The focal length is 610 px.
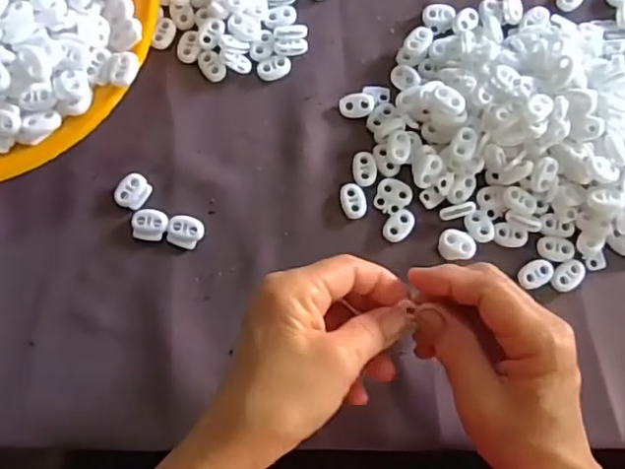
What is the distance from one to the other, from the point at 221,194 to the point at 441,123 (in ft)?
0.479

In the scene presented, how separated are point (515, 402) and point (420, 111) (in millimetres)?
196

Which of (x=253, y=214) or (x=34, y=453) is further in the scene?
(x=34, y=453)

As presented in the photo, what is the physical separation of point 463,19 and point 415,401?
0.254m

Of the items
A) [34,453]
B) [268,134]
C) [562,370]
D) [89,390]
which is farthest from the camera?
[34,453]

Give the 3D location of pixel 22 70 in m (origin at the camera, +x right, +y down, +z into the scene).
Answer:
(-0.166, -0.094, 0.347)

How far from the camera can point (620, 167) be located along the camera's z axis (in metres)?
0.373

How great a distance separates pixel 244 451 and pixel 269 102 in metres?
0.231

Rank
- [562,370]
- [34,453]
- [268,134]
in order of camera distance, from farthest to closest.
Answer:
1. [34,453]
2. [268,134]
3. [562,370]

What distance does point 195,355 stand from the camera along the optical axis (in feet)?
1.188

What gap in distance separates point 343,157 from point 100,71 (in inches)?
6.17

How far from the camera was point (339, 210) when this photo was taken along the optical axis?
386 mm

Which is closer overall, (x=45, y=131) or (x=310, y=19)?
(x=45, y=131)

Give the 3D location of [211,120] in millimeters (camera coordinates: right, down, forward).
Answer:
(-67, -75, 400)

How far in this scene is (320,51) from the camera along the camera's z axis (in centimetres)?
41.2

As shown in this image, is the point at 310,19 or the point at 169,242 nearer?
the point at 169,242

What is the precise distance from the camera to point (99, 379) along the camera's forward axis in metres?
0.358

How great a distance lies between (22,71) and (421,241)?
0.257m

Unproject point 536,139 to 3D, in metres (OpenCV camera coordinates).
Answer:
(0.138, -0.058, 0.374)

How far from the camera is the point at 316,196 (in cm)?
38.8

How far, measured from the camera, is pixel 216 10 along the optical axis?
1.315 ft

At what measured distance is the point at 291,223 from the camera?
38.5 centimetres

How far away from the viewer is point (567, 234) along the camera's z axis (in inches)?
15.12
